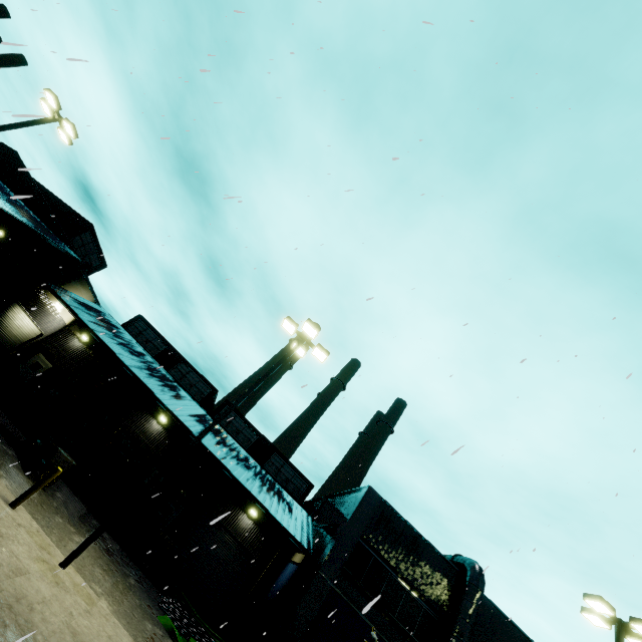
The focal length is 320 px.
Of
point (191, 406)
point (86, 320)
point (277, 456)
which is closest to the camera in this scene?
point (86, 320)

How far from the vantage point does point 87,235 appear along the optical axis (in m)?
25.2

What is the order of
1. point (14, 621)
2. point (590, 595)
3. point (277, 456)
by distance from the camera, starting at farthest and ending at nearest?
point (277, 456) → point (590, 595) → point (14, 621)

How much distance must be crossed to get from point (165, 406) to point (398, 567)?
15901 millimetres

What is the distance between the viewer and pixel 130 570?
1379cm

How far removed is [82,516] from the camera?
14.0 meters

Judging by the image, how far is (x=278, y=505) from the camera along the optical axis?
66.4ft

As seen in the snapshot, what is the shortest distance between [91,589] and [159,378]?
1533 centimetres

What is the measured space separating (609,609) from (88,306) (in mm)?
32581

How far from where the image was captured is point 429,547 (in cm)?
1842

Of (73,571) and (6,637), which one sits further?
(73,571)

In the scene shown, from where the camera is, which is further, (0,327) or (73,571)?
(0,327)

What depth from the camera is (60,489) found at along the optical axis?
14438mm

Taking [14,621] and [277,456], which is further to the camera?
[277,456]

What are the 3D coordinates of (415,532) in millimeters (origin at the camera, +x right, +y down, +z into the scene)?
(5477, 12200, 18547)

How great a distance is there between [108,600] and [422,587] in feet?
50.4

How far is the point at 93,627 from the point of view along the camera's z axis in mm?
7098

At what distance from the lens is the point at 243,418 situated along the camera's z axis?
2897 cm

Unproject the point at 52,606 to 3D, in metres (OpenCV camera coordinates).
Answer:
(-5.35, 5.69, 6.39)

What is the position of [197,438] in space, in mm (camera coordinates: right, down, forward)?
(-4019, 3824, 10414)

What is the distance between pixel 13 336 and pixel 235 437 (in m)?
17.7

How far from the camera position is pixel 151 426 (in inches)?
936

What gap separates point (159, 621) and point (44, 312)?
21.5 meters
